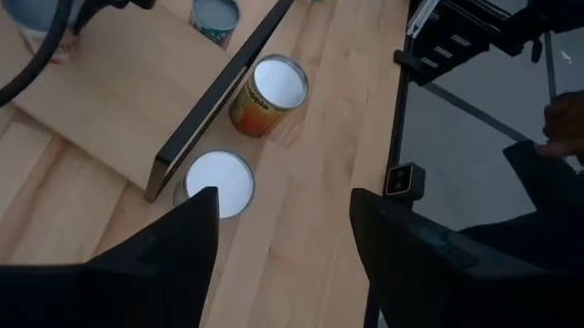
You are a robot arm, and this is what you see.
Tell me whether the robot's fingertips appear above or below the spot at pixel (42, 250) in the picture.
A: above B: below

A

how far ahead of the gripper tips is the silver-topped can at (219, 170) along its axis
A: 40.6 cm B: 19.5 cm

B

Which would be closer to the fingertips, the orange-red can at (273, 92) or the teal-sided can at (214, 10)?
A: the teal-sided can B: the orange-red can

B

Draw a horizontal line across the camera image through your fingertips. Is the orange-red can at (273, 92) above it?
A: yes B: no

A

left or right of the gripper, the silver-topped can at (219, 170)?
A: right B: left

B

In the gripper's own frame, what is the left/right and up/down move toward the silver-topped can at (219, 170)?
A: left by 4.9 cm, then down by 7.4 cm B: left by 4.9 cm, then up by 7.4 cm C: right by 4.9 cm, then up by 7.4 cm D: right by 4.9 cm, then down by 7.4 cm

A

